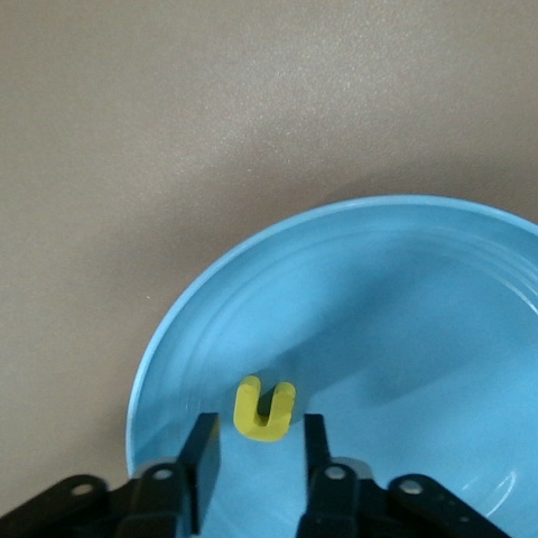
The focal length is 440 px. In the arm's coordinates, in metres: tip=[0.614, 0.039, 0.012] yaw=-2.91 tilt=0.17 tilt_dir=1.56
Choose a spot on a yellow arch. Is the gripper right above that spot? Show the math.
Yellow arch: pixel (262, 430)
Going straight down, the gripper lands at: (261, 427)
Error right in the picture ≈ 0.000 m
Error up in the picture ≈ -0.002 m
Picture right, in the arm's axes = (cos(yaw), sin(yaw)) = (cos(-2.91), sin(-2.91)) = (-0.973, -0.230)
Picture up, in the arm's axes = (-sin(yaw), cos(yaw)) = (0.230, -0.973)
Move = error right · picture right + error up · picture up = 0.000 · (-0.973, -0.230) + (-0.002) · (0.230, -0.973) = (0.000, 0.002) m
New position = tip + move = (0.614, 0.039) + (0.000, 0.002) = (0.614, 0.041) m
Length of the move = √(0.000² + 0.002²) = 0.002 m
Lined up (within 0.02 m)? 0.002 < 0.02, so yes
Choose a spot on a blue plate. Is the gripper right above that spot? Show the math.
Blue plate: pixel (463, 335)
Going straight down, the gripper lands at: (261, 427)
Error right in the picture ≈ 0.079 m
Error up in the picture ≈ 0.035 m
Picture right, in the arm's axes = (cos(yaw), sin(yaw)) = (cos(-2.91), sin(-2.91)) = (-0.973, -0.230)
Picture up, in the arm's axes = (-sin(yaw), cos(yaw)) = (0.230, -0.973)
Move = error right · picture right + error up · picture up = 0.079 · (-0.973, -0.230) + 0.035 · (0.230, -0.973) = (-0.069, -0.052) m
New position = tip + move = (0.614, 0.039) + (-0.069, -0.052) = (0.545, -0.013) m
Length of the move = √((-0.069)² + (-0.052)²) = 0.086 m
Lined up (within 0.02 m)? 0.086 ≥ 0.02, so no
